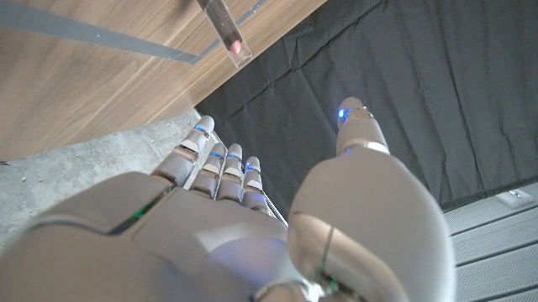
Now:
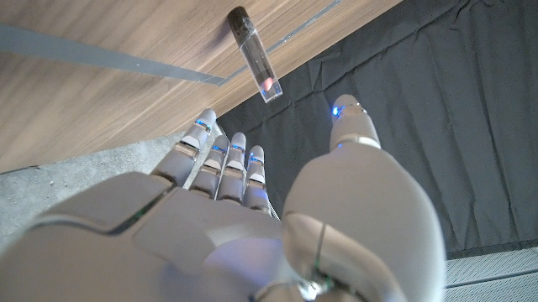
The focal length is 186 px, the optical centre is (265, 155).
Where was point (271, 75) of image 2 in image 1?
[239, 38]
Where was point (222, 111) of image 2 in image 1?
[201, 95]
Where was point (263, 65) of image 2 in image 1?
[229, 27]
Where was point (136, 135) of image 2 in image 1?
[111, 124]
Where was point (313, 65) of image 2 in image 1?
[289, 41]
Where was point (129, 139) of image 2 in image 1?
[103, 129]
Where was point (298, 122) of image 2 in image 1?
[279, 102]
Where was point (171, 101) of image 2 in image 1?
[143, 83]
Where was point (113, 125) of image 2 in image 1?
[83, 111]
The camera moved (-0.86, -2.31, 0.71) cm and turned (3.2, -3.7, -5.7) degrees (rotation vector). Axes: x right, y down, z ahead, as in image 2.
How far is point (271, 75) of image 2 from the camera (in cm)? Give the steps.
Match in image 1: (239, 38)
Lens distortion: small, but non-square pixels can throw off triangulation
Estimated depth ≈ 16.6 cm
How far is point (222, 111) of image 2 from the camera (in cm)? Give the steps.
Match in image 1: (201, 95)
Lens distortion: small
With the camera's turn undone = (201, 95) rotated by (-3.2, 3.7, 5.7) degrees = (221, 102)
Shift in y = 102 - 111 = -9 px, too small to triangulate
Estimated depth ≈ 53.4 cm
